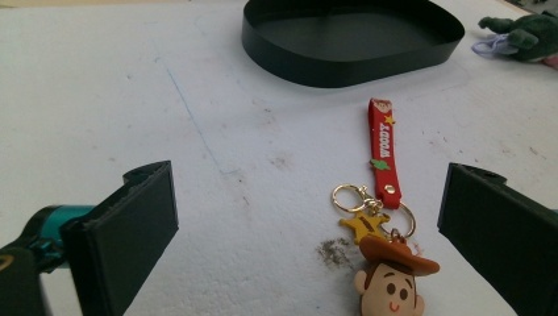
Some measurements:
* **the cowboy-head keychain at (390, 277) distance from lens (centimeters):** 14
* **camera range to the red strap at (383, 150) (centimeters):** 23
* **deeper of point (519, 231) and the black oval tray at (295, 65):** black oval tray at (295, 65)
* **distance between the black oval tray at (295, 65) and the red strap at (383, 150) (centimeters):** 11
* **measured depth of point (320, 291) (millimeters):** 157
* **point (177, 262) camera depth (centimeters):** 15
